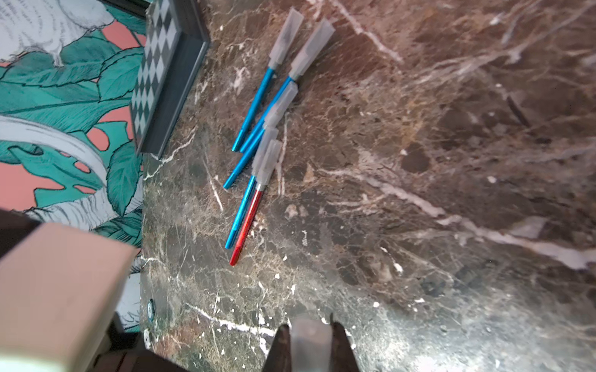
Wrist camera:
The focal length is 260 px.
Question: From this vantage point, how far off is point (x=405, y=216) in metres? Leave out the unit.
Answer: 0.150

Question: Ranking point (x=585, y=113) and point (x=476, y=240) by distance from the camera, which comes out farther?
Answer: point (x=476, y=240)

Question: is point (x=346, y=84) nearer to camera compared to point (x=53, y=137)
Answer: yes

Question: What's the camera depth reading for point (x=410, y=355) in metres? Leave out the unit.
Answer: 0.146

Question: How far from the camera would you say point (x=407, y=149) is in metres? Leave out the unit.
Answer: 0.150

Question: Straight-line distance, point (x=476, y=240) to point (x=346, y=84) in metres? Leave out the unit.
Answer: 0.123

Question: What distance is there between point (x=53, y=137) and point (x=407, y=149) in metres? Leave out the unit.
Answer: 0.672

